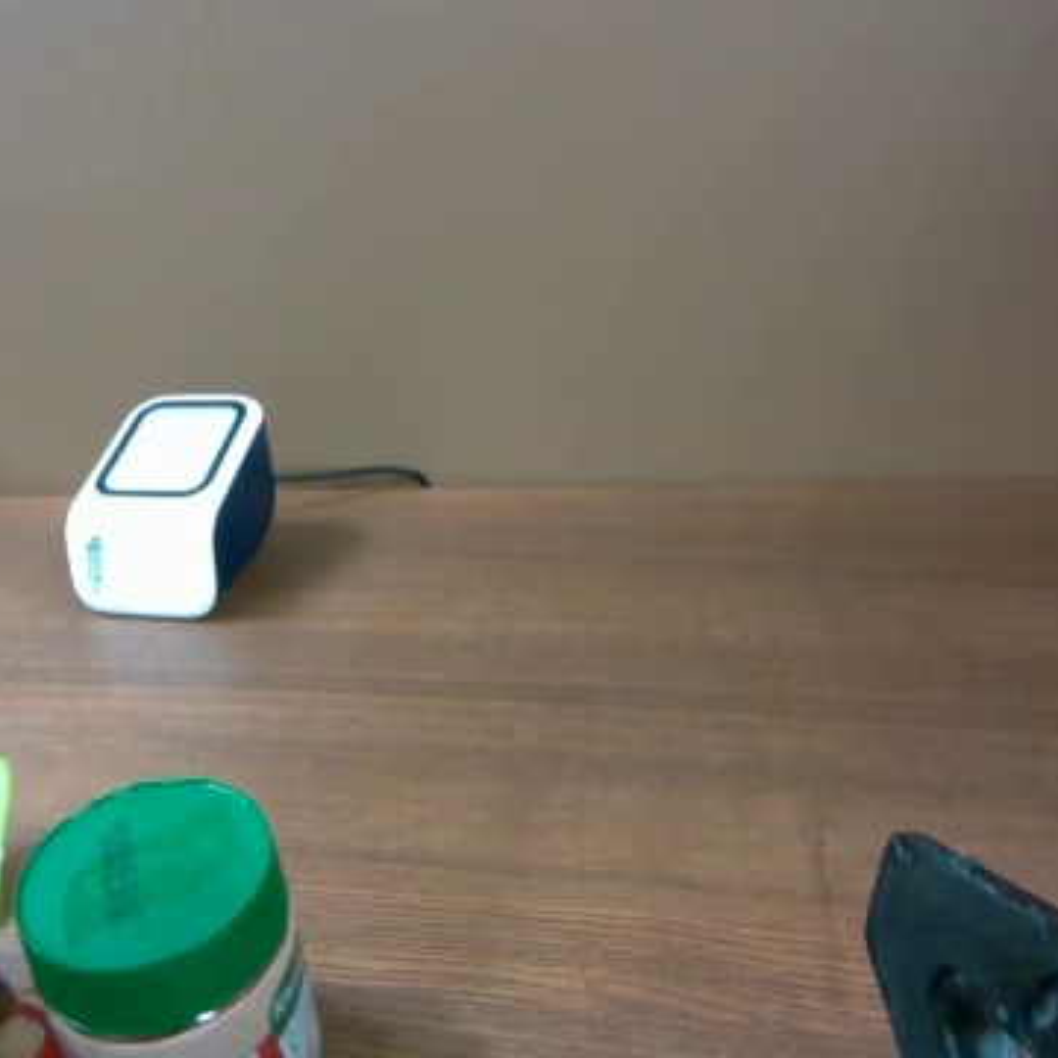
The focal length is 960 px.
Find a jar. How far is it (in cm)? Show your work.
Location: (157, 921)
Opposite edges: (31, 966), (288, 905)
Span in the image = sqrt((288 - 31)^2 + (966 - 905)^2) = 264 px
Physical span: about 6.0 cm
Depth = focal length * physical span / span in the image = 960 * 6.0 / 264 = 21.8 cm
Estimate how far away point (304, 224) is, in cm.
58.7
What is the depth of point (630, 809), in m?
0.358
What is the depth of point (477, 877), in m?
0.335
